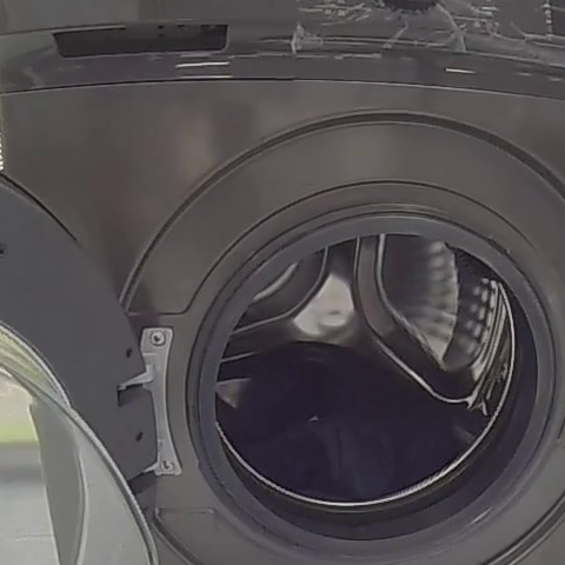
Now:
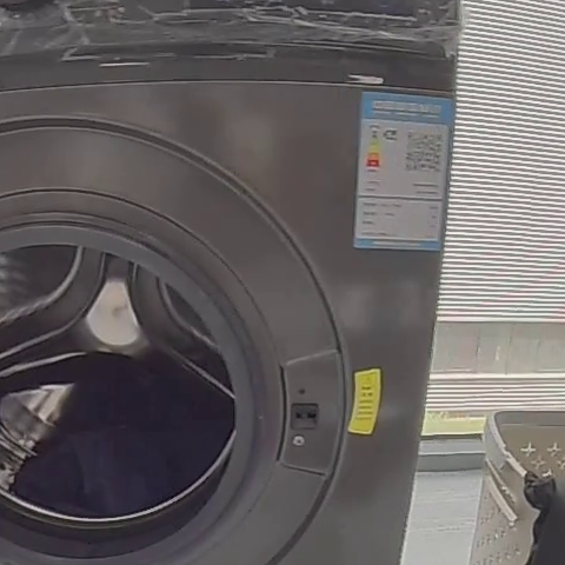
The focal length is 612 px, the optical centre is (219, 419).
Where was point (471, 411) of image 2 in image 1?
out of view
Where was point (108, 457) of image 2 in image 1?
[350, 443]
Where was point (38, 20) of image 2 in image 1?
[423, 20]
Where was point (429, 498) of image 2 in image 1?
hidden
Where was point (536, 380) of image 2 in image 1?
out of view
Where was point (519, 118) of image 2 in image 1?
out of view
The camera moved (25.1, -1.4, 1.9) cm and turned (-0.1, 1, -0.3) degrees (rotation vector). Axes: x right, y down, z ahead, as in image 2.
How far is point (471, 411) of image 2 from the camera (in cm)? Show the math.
Same point in image 1: out of view, so can't triangulate
Depth by eye: about 138.0 cm
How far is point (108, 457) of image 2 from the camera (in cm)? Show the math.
Same point in image 1: (350, 443)
Lens distortion: small
With the camera's turn undone = (350, 443) rotated by (0.1, -1, 0.3) degrees = (339, 443)
Parallax in x = 339 - 108 = 231 px
Pixels from centre = 339 - 219 = 120 px
Depth = (focal length * move right - pixels from centre * move ahead) / parallax = (612 * 25.1 - 120 * 1.9) / 231 = (15361.2 - 228) / 231 = 15133.2 / 231 = 65.5 cm
